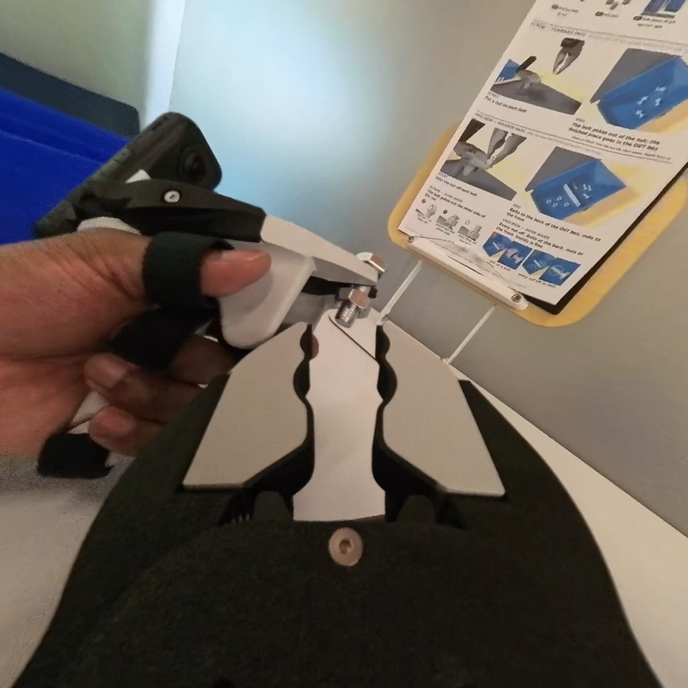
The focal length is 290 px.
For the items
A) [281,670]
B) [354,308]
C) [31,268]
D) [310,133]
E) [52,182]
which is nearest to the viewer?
[281,670]

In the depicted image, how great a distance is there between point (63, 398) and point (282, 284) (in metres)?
0.098

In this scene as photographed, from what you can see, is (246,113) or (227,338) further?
(246,113)

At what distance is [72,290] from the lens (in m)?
0.100

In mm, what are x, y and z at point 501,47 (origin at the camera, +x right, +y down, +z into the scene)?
(243, -459, 447)

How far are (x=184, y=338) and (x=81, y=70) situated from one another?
1.292 metres

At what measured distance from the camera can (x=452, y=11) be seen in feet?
1.574

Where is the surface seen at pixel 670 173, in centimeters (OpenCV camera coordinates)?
(37.6, -19.6, 33.2)

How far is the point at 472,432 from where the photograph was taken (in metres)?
0.073

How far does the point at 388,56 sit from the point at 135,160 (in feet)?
2.059

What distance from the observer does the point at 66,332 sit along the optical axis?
4.07 inches

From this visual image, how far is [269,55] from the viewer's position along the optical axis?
715 mm

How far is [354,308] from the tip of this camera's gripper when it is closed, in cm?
0.9

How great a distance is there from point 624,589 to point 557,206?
426 mm

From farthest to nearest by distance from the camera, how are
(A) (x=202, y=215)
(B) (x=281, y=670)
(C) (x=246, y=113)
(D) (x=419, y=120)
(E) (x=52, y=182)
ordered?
(C) (x=246, y=113)
(D) (x=419, y=120)
(E) (x=52, y=182)
(A) (x=202, y=215)
(B) (x=281, y=670)

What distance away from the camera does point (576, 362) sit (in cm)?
44.4

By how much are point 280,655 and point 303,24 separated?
0.976 metres

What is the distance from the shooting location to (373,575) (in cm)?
4.5

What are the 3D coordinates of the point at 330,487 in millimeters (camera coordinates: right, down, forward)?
(-10, 104, 208)

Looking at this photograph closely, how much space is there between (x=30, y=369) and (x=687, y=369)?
63.0 centimetres

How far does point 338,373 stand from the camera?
34.2 cm

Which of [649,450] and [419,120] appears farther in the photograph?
[419,120]

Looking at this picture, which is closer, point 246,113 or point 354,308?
point 354,308

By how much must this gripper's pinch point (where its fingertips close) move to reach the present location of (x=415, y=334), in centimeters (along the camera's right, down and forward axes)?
(14.6, -0.9, 44.3)

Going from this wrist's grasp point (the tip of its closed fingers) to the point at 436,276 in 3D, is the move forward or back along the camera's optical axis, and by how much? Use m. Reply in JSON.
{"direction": "forward", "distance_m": 0.407}

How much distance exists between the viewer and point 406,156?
555 mm

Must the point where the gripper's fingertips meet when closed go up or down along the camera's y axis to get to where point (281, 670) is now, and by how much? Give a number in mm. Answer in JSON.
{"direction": "down", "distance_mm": 52}
